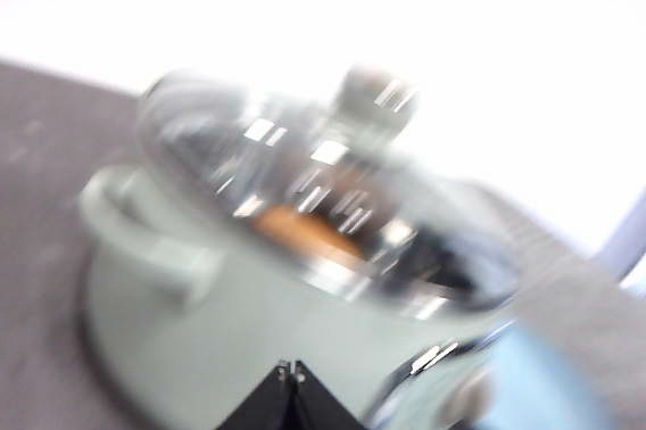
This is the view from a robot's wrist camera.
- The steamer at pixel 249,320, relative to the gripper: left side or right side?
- left
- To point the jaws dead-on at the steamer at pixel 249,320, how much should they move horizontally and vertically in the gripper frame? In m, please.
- left 0.018 m, then down 0.026 m
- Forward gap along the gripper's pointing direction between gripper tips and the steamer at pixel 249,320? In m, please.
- about 0.089 m
